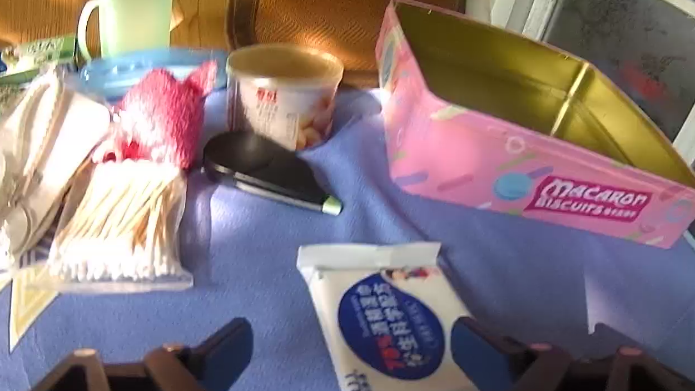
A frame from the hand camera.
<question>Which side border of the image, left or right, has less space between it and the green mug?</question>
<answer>left</answer>
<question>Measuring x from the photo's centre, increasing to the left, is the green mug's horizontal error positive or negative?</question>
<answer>positive</answer>
